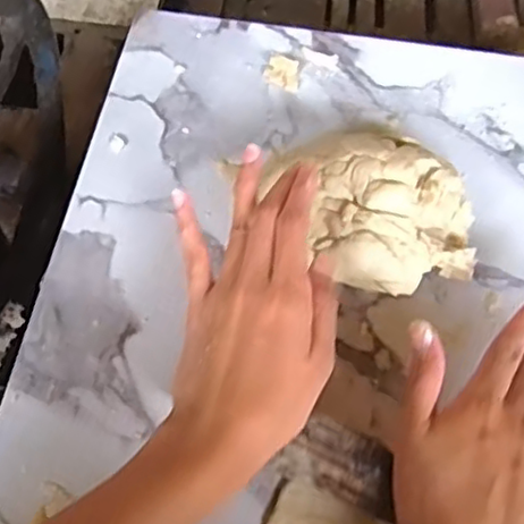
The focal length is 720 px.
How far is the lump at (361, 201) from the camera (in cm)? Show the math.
Edge pixels: (261, 191), (465, 191)
True size ≈ 12.5 cm
Size in the image = 465 - 261 = 204 px
Depth = focal length · true size / size in the image = 720 · 12.5 / 204 = 44.1 cm
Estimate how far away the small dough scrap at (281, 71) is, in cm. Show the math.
Edge pixels: (264, 67), (300, 80)
True size ≈ 2.8 cm
Size in the image = √((300 - 264)² + (80 - 67)²) = 38 px
Depth = focal length · true size / size in the image = 720 · 2.8 / 38 = 53.1 cm
